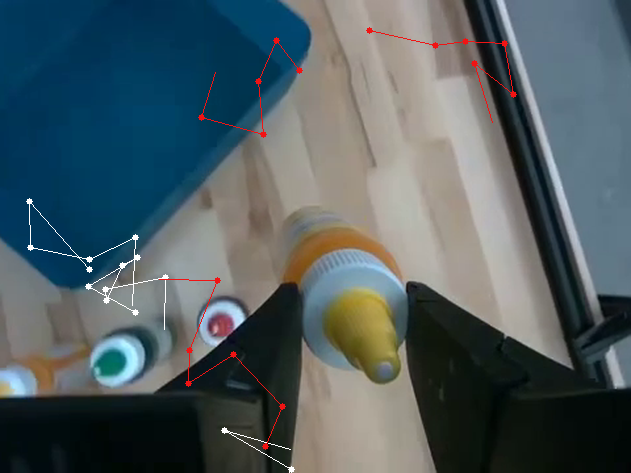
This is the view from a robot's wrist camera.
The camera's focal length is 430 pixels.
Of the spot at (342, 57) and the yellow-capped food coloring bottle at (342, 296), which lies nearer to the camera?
The nearer one is the yellow-capped food coloring bottle at (342, 296).
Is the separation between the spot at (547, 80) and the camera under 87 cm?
No
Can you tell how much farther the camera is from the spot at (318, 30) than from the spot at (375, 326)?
Something like 29.0 cm.
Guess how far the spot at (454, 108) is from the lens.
Estimated at 39.0 cm.
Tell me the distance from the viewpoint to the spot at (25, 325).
Looks like 33.2 cm.
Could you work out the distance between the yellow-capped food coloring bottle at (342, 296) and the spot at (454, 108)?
About 33.9 cm apart.
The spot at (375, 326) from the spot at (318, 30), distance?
Around 35.5 cm.
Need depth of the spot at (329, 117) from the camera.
37.6 cm, roughly.
